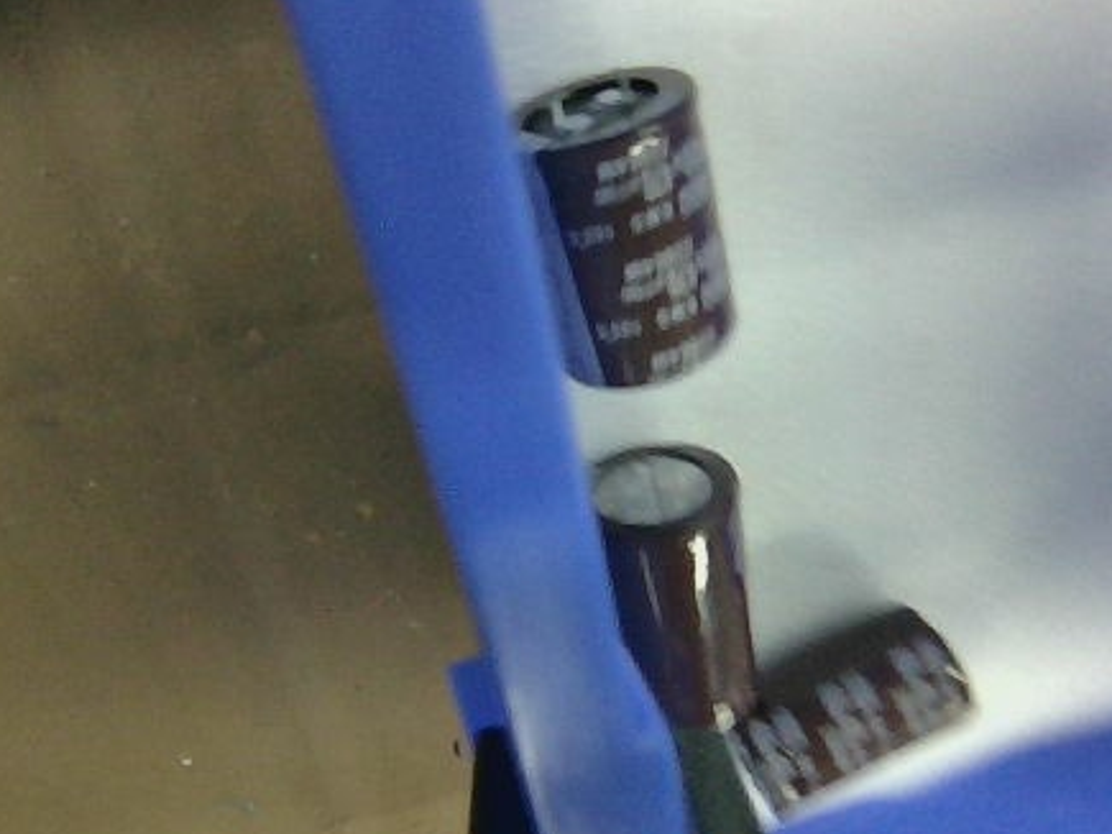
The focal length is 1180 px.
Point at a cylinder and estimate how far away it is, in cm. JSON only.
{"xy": [617, 172], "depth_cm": 19.7}
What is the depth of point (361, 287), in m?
0.24
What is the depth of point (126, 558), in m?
0.27
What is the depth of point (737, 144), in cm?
23.1
